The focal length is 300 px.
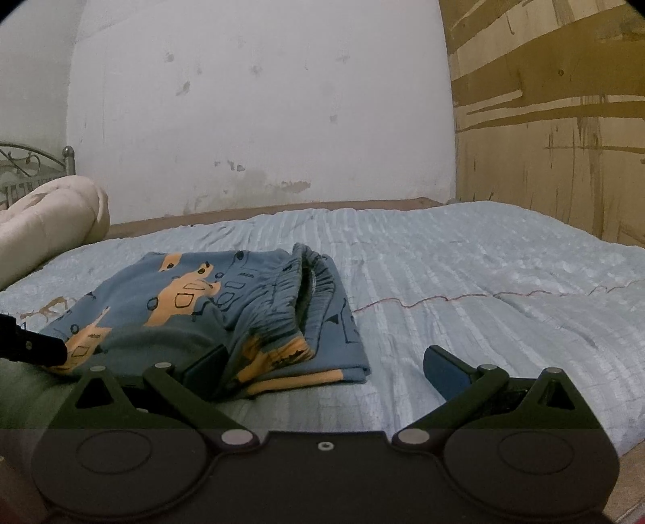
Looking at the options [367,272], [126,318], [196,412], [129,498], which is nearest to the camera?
[129,498]

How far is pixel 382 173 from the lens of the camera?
1.406 metres

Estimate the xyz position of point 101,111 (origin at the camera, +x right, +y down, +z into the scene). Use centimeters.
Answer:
(-137.9, -103.2, 123.2)

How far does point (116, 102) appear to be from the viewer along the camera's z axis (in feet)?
4.011

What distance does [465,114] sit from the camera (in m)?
1.139

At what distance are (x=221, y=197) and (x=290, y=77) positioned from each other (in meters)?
0.709

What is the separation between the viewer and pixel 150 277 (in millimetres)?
225

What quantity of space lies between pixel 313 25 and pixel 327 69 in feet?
0.935

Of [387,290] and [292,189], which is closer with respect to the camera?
[387,290]

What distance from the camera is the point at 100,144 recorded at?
131.0cm

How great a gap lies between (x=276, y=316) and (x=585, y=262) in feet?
1.163

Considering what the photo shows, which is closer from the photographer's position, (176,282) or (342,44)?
(176,282)

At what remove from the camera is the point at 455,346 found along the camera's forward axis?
0.503 feet

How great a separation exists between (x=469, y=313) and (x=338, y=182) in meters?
1.339

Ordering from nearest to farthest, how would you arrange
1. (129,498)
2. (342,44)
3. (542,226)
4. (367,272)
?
1. (129,498)
2. (367,272)
3. (542,226)
4. (342,44)

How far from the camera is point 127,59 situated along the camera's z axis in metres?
1.121

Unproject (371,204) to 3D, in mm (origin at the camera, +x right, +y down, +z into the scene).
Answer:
(179, -319, 1234)

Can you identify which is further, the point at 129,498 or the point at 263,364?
the point at 263,364

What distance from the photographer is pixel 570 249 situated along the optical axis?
321 mm

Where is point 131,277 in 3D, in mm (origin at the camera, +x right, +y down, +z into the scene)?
(-173, -3, 227)

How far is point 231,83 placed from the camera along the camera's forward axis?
123.9cm

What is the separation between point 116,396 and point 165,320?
120mm

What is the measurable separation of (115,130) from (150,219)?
62.5 cm
